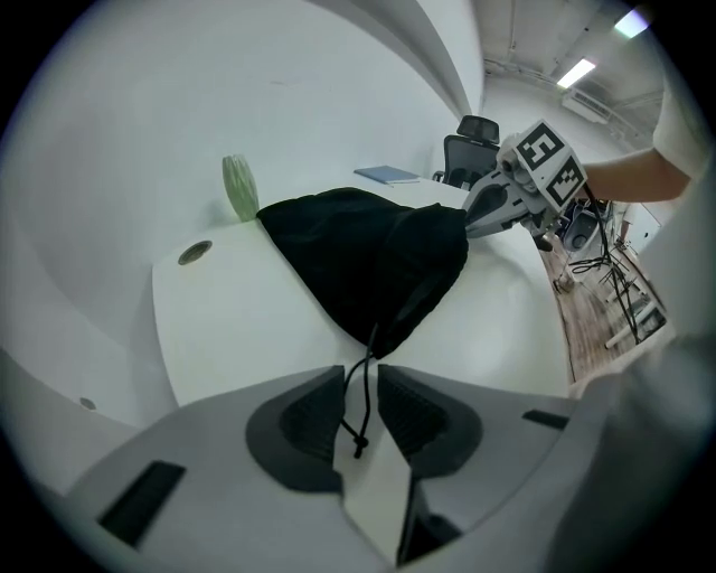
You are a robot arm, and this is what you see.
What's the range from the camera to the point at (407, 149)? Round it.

around 0.80 metres

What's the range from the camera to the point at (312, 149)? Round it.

around 0.39 metres

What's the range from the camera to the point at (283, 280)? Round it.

around 0.18 metres

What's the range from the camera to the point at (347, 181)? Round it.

around 0.46 metres

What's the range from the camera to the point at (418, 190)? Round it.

around 0.43 metres

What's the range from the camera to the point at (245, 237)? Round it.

around 0.24 metres

